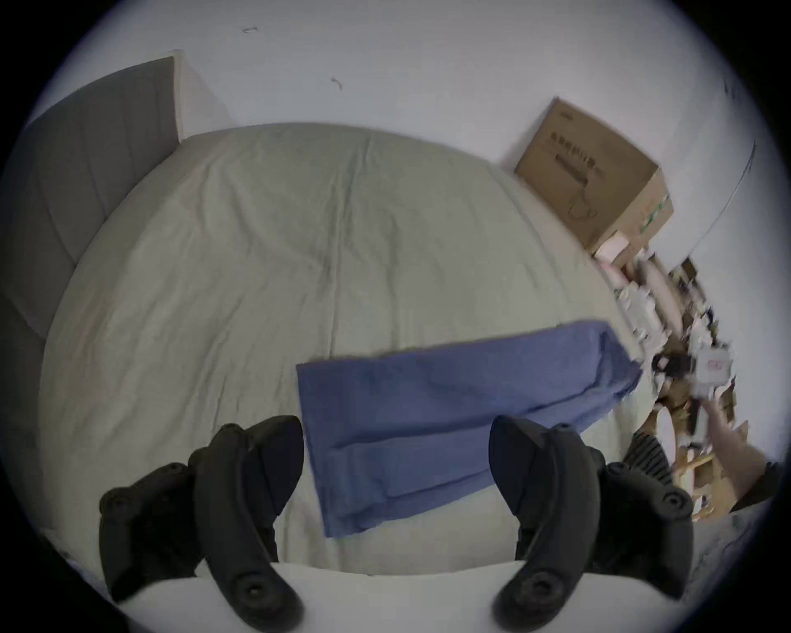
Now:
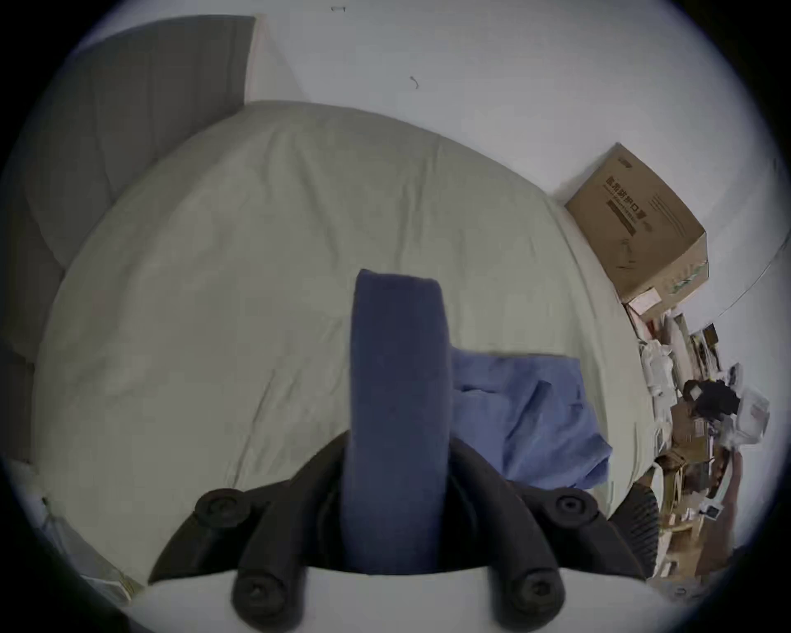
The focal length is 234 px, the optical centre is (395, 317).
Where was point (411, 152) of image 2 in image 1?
[341, 153]
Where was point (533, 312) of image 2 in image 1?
[486, 283]
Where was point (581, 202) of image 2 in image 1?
[529, 164]
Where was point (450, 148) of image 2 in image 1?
[384, 140]
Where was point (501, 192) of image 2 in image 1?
[440, 171]
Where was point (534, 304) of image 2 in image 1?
[486, 274]
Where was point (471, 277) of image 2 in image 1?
[409, 262]
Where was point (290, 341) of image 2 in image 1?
[234, 365]
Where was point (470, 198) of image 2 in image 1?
[405, 185]
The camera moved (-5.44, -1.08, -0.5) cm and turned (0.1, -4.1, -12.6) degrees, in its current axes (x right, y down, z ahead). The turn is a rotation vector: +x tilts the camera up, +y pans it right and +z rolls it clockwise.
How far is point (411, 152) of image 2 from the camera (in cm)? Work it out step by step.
Same point in image 1: (341, 153)
Lens distortion: too large to triangulate
Estimated depth ≈ 56.9 cm
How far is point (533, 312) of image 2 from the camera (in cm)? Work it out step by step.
Same point in image 1: (486, 283)
Lens distortion: too large to triangulate
Estimated depth ≈ 36.6 cm
